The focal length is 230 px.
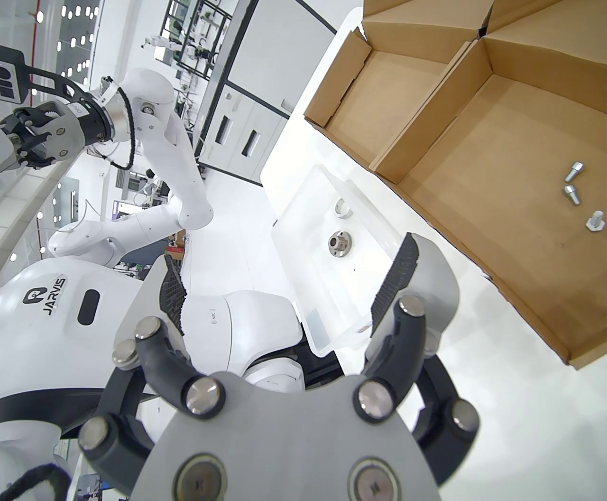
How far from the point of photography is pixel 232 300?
21.89 inches

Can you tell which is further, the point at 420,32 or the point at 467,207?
the point at 420,32

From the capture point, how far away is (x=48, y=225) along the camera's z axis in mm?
5154

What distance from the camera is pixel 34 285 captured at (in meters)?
0.351

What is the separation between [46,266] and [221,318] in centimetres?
33.4

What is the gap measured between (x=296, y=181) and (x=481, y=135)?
475mm

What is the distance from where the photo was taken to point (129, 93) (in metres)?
0.329

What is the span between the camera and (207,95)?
0.952 meters

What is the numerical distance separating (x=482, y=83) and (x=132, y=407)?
49.0 centimetres

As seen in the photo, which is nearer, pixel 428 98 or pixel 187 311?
pixel 428 98

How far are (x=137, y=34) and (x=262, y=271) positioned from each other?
5.283 metres

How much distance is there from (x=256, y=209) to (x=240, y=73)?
202.8 cm

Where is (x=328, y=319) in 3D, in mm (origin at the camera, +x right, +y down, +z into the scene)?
(73, 150, 437)

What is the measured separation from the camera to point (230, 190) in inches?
150.99

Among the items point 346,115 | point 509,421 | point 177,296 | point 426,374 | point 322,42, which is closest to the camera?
point 426,374

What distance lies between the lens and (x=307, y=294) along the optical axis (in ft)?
1.433

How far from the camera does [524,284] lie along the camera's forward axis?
0.229 m

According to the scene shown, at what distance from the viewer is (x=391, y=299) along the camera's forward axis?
0.082m

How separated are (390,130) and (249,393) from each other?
49.1 cm

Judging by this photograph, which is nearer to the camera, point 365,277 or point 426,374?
point 426,374

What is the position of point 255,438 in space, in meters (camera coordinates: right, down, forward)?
(-0.008, 0.045, 0.051)

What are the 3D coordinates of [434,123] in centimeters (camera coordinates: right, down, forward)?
(21.8, -17.9, 32.4)

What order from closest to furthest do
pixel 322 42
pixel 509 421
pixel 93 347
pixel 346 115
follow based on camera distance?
1. pixel 509 421
2. pixel 93 347
3. pixel 346 115
4. pixel 322 42
